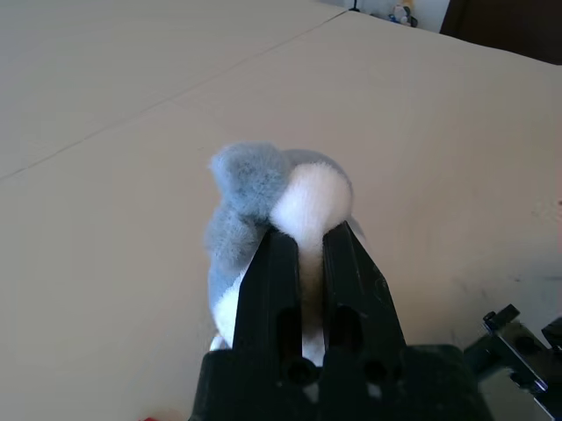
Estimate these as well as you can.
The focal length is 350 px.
The distance from the camera to the spot at (306, 267) is 10.2 cm.
The range from the camera to the spot at (350, 248) is 9.7 cm.
The depth at the spot at (294, 294) is 8.1 cm.
The distance separating the spot at (350, 248) and the spot at (371, 331) is roughly 3.0 cm.
The spot at (371, 331) appears at a camera distance of 7.1 cm.
